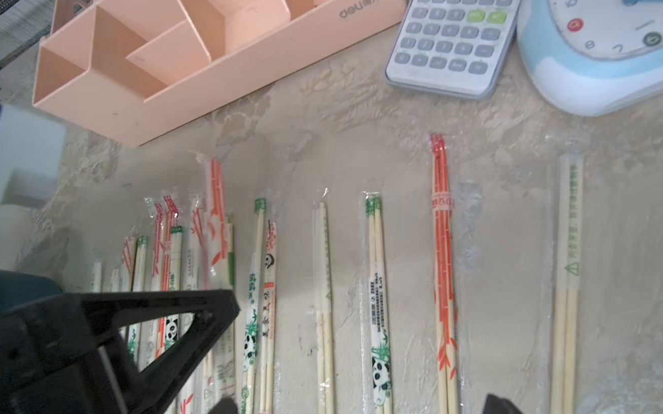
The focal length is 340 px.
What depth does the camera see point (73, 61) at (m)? 0.38 metres
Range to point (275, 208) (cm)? 30 centimetres
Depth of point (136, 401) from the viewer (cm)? 15 centimetres
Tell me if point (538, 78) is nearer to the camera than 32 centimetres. Yes
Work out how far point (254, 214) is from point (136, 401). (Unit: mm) 178 millimetres
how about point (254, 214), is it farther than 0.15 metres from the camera Yes
